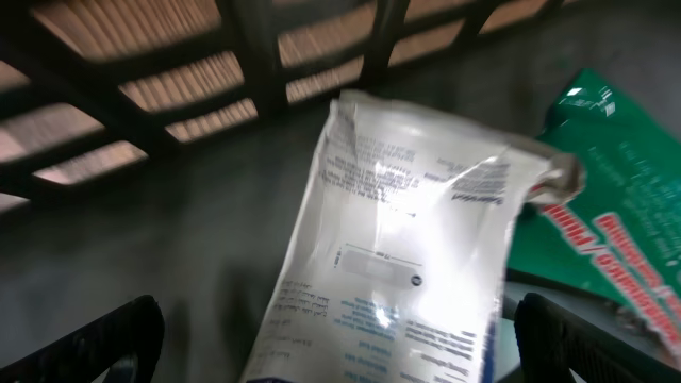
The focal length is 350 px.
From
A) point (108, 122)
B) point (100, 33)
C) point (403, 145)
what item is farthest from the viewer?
point (403, 145)

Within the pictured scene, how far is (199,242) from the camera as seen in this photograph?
12.2 centimetres

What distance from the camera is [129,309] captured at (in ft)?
0.268

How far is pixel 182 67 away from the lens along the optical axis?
0.075 m

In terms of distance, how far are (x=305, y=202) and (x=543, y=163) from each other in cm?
7.4

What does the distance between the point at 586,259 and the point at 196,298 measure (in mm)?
138

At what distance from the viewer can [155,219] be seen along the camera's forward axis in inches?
4.75

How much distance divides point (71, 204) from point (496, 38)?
16.7 centimetres

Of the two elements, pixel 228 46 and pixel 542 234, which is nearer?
pixel 228 46

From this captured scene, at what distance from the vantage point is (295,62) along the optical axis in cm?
9.2

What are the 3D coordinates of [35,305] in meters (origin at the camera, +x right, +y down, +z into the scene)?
(-0.102, 0.038, 0.114)

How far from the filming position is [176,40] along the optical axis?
0.068 metres

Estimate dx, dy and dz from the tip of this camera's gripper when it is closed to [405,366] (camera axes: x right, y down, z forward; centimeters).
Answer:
(1.9, 1.5, 0.2)

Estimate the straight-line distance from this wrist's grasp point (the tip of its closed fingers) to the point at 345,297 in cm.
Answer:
0.8

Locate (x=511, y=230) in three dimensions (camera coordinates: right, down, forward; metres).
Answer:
(0.050, 0.011, 0.101)

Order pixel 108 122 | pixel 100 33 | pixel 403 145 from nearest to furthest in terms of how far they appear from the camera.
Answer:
1. pixel 100 33
2. pixel 108 122
3. pixel 403 145

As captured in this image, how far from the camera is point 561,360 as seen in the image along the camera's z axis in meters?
0.075

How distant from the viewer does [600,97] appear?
0.133 metres

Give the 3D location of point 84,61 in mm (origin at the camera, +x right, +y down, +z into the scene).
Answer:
(-48, -24, 63)

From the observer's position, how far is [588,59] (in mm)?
145

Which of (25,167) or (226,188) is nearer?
(25,167)

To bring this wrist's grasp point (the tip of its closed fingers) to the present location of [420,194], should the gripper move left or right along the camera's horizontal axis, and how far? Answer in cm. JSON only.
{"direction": "right", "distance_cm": 2.6}

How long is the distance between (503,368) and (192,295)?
110mm

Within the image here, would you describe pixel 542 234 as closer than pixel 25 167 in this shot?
No

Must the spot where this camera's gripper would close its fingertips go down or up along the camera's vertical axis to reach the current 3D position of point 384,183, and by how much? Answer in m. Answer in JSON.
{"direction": "up", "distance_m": 0.037}

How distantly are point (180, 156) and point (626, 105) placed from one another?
16.7cm

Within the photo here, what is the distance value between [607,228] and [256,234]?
0.407ft
